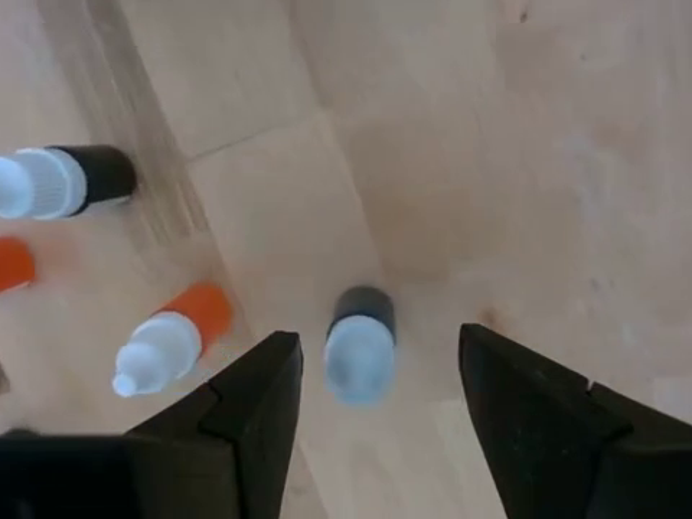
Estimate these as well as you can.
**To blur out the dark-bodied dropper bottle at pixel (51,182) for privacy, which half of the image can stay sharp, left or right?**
right

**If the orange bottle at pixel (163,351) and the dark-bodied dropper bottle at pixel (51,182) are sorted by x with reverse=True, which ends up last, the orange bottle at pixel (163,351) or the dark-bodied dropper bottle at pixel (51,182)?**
the dark-bodied dropper bottle

